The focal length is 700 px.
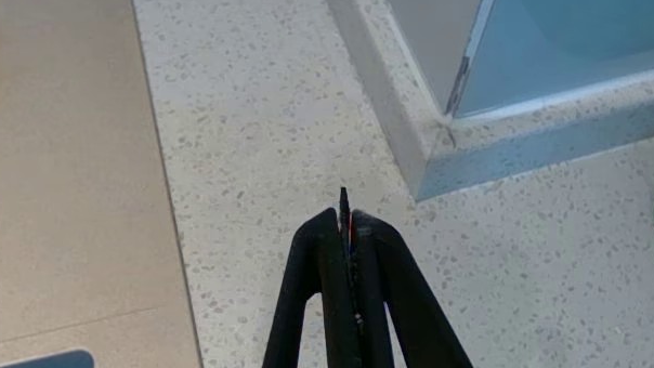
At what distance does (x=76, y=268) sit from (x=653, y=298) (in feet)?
0.94

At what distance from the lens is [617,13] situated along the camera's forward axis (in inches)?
12.71

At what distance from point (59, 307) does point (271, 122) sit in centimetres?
15.0

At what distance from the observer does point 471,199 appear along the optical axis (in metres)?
0.37

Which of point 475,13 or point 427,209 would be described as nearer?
point 475,13

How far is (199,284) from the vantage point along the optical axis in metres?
0.34

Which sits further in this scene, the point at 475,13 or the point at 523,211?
the point at 523,211

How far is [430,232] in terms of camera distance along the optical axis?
0.36 meters

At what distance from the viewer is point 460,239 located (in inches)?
14.09

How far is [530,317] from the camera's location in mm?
338

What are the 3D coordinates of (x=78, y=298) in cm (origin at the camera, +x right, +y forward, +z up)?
(-12.0, 32.5, -5.5)

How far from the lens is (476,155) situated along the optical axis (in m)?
0.35

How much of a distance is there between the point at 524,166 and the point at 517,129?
0.03 metres

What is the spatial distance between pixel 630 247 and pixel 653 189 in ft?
0.13

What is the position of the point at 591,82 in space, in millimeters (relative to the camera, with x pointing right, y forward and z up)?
(132, 362, 50)

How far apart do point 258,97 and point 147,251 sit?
112 mm

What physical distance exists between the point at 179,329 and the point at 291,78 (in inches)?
6.37

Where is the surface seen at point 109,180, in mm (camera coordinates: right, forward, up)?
(-114, 360, 2)

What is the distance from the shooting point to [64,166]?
1.185 feet

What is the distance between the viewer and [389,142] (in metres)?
0.38
